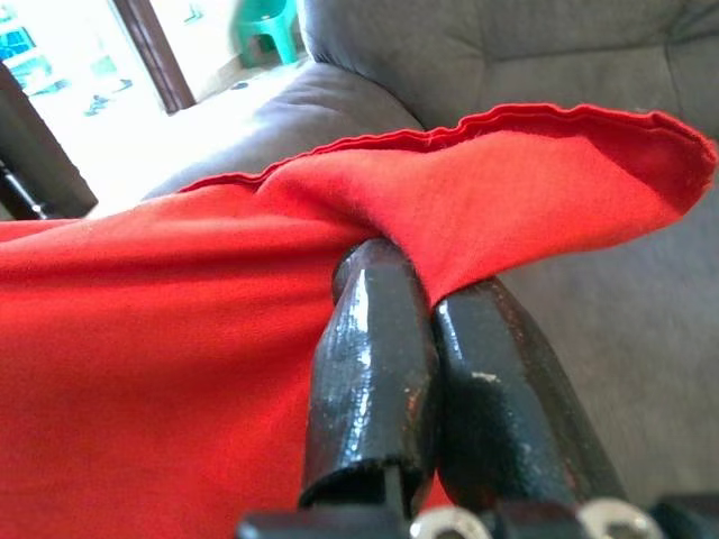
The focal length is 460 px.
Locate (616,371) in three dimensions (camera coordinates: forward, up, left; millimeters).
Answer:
(369, -85, -206)

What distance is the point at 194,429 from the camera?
9.7 cm

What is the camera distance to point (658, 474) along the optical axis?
32.8 cm

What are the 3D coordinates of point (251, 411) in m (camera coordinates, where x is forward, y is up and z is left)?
(0.099, -0.032, 0.024)

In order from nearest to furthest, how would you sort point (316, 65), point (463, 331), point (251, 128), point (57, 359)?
point (463, 331), point (57, 359), point (251, 128), point (316, 65)

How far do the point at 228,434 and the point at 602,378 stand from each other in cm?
35.5

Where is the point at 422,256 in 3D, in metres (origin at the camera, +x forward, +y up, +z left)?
(0.067, 0.001, -0.009)

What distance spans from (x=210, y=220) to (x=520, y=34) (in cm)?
63.5

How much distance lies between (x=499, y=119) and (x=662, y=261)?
0.433 meters

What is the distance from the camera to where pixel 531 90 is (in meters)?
0.628

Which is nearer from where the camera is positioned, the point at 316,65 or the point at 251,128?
the point at 251,128

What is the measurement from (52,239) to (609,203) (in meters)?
0.120

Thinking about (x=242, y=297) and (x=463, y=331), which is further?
(x=242, y=297)

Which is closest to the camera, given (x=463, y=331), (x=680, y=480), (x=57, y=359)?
(x=463, y=331)

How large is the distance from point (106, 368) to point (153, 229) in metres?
0.032

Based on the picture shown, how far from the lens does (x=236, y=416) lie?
0.098 meters

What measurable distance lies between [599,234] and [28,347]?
0.388 ft

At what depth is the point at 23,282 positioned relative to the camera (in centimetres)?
10.6

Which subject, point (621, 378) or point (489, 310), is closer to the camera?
point (489, 310)

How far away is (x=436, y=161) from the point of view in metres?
0.078

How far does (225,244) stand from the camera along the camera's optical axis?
3.93 inches

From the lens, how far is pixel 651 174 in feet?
0.261

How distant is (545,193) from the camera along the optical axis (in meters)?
0.071
